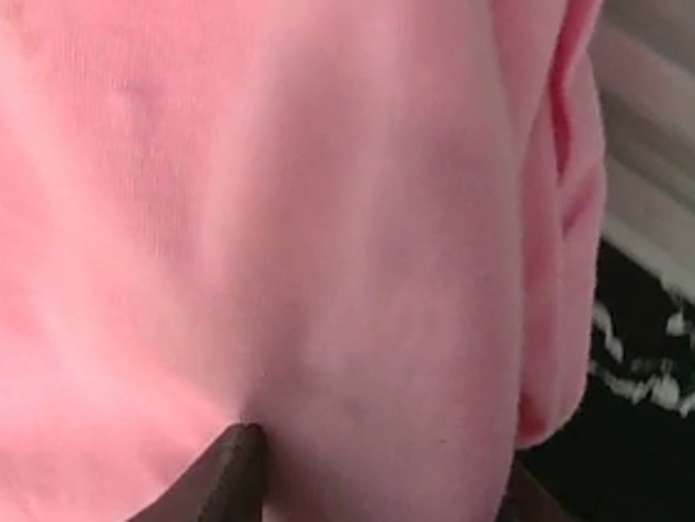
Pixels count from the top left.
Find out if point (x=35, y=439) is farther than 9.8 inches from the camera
no

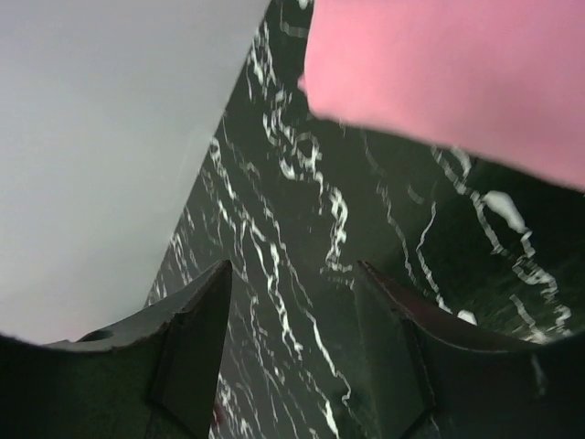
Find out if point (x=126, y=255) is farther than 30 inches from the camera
no

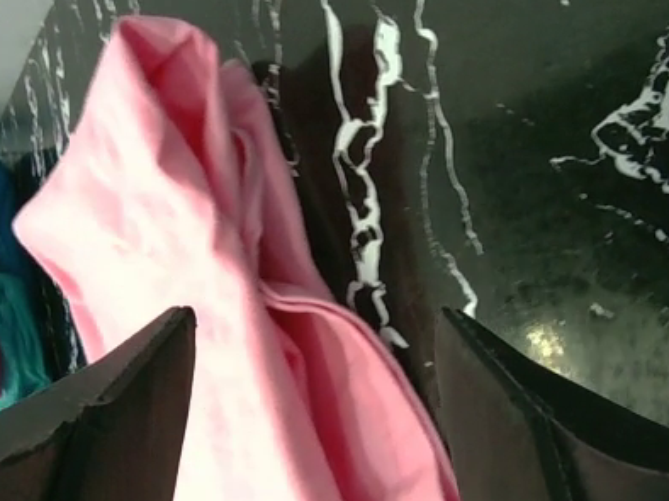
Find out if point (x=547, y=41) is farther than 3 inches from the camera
yes

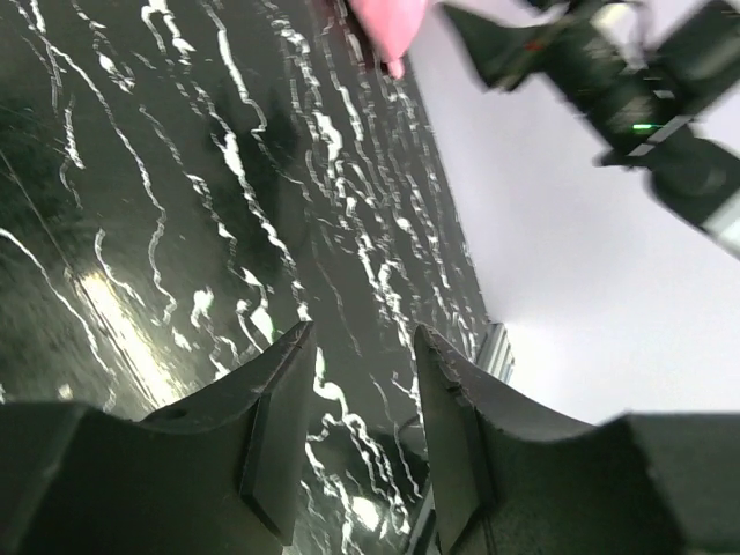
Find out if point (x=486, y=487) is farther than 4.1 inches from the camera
no

